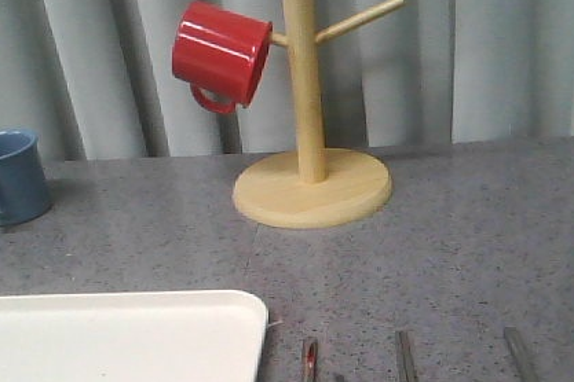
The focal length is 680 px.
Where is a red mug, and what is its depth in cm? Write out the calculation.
Location: (220, 47)
Edge pixels: (174, 46), (261, 73)
Size in the image = √((261 - 174)² + (73 - 46)²) = 91 px
Actual size ≈ 7.3 cm
Distance = focal length · actual size / size in the image = 680 · 7.3 / 91 = 54.5 cm
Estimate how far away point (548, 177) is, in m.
0.628
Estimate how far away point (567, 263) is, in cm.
50.8
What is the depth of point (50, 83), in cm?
72.5
